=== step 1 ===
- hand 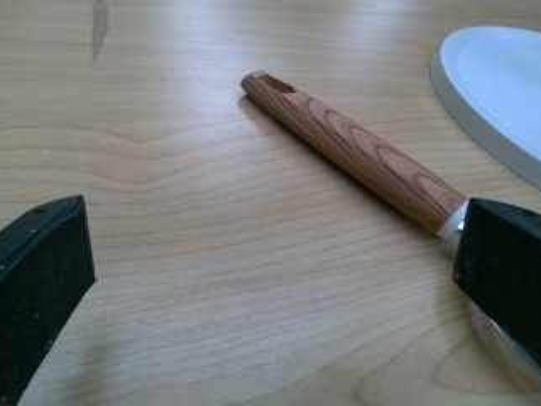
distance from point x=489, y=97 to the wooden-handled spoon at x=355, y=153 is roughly 4.9 in
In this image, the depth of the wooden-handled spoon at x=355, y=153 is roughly 6.5 in.
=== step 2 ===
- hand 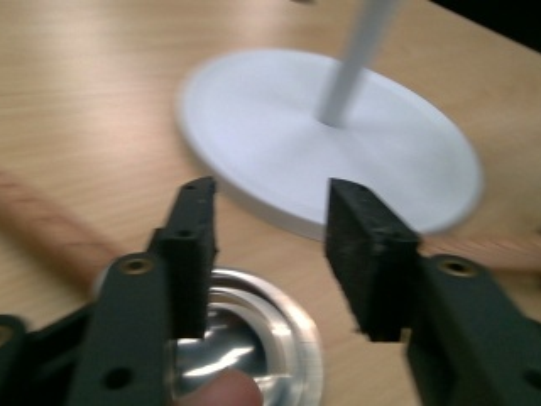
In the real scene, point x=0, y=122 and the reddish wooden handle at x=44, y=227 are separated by 4.2 in, point to point.
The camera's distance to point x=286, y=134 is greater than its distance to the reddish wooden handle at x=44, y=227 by 3.8 in.
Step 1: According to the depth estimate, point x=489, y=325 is 5.4 in from the camera.
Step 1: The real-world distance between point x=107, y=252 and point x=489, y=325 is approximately 5.4 in.
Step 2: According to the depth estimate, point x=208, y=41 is 13.0 in from the camera.
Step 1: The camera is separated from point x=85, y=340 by 4.0 in.
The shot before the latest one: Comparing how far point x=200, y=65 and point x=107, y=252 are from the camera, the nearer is point x=107, y=252.
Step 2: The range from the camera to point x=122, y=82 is 10.0 in.
